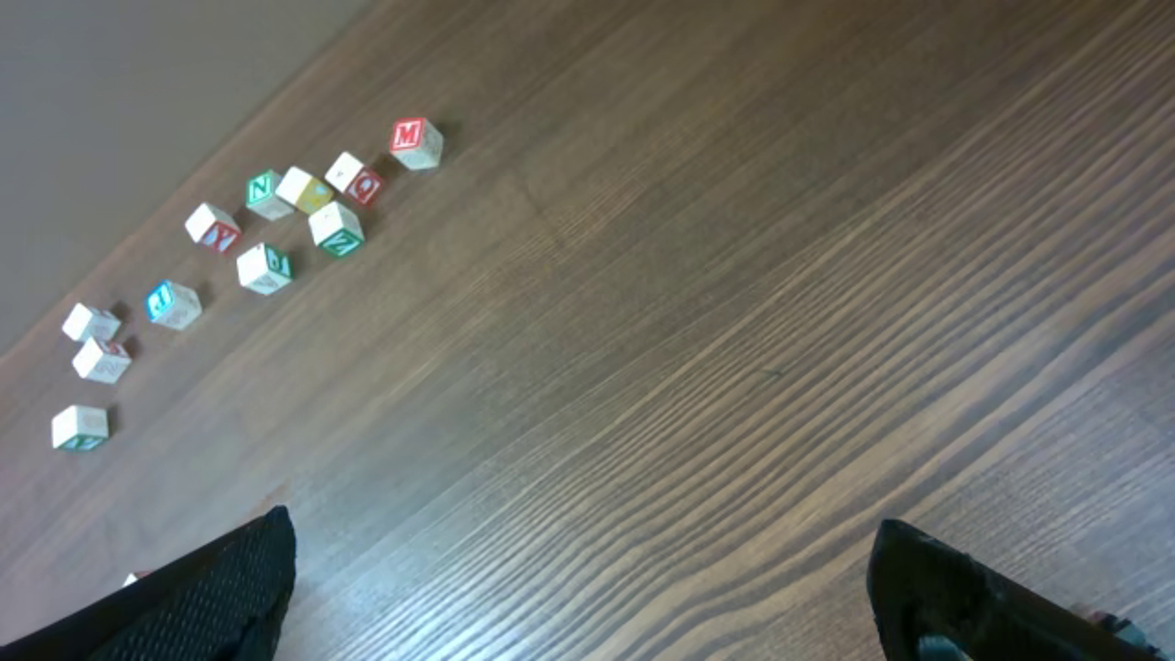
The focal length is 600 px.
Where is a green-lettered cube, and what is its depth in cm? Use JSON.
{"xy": [267, 204], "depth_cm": 54.9}
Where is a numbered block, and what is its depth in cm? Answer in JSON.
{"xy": [417, 140], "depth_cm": 49.5}
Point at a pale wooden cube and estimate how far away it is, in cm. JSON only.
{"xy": [92, 322], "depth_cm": 57.9}
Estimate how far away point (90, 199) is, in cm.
59.4
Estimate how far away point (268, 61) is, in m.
0.594
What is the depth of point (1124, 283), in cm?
32.1
